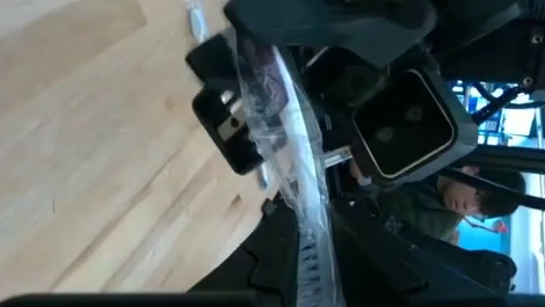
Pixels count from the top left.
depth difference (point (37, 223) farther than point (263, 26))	19.8 cm
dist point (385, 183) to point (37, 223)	27.8 cm
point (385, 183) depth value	19.2 cm
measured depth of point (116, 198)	37.3 cm
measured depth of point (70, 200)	32.9 cm
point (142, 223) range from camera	40.6 cm
